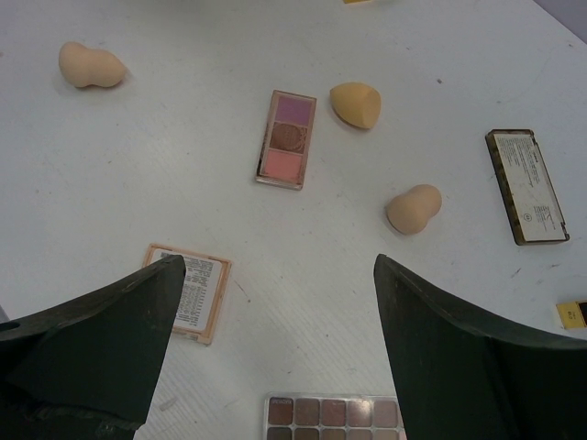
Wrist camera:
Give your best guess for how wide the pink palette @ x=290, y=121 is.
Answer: 45 mm
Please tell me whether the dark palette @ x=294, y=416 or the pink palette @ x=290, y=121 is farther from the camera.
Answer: the pink palette
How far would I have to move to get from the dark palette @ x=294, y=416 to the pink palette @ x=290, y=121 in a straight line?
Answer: 269 mm
